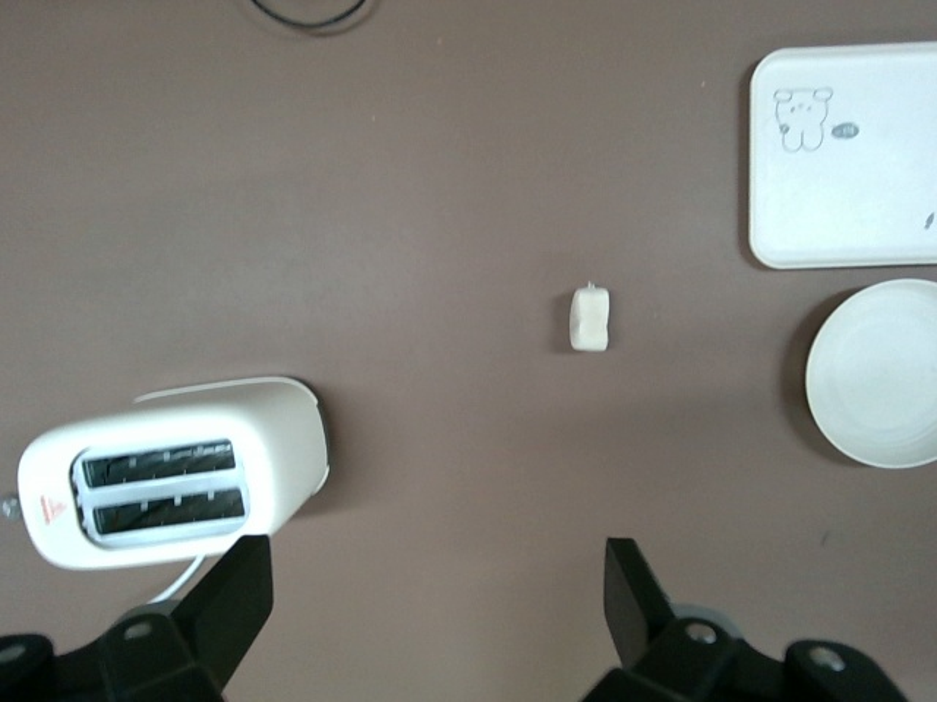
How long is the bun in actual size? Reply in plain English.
7.0 centimeters or so.
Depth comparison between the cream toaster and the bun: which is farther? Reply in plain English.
Farther: the bun
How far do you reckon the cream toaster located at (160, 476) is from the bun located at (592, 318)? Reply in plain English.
approx 42.6 centimeters
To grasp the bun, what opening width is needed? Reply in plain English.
About 4.2 centimeters, judging by the image.
